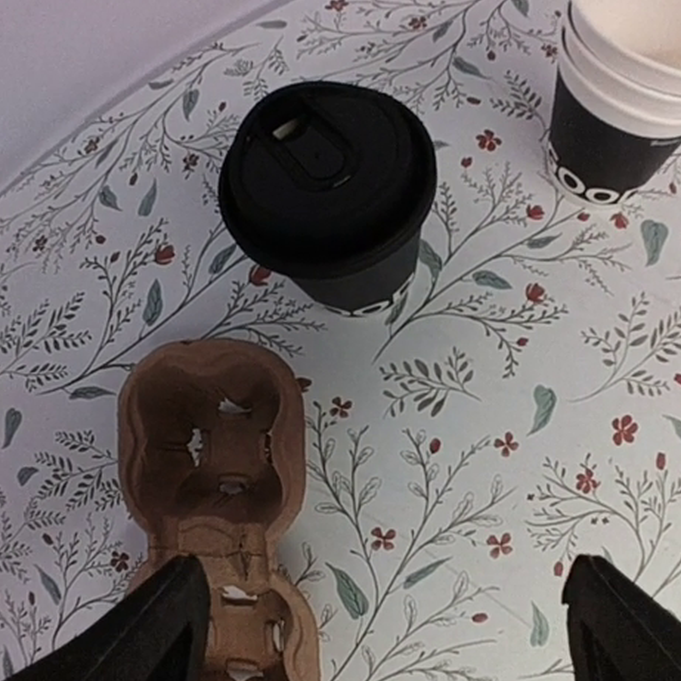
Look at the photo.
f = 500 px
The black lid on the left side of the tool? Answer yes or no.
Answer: yes
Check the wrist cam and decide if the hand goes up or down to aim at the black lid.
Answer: up
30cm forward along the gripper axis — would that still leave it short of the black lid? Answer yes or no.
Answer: no
